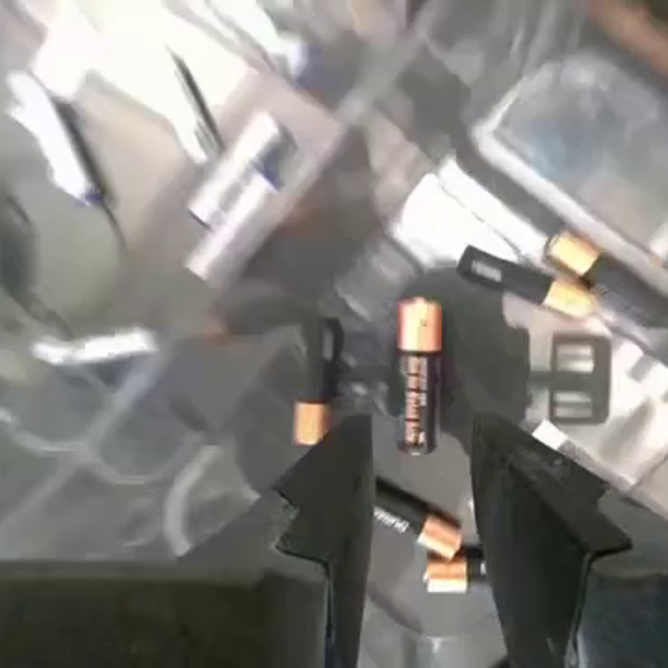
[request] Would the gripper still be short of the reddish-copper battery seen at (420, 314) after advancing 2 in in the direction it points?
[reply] Yep
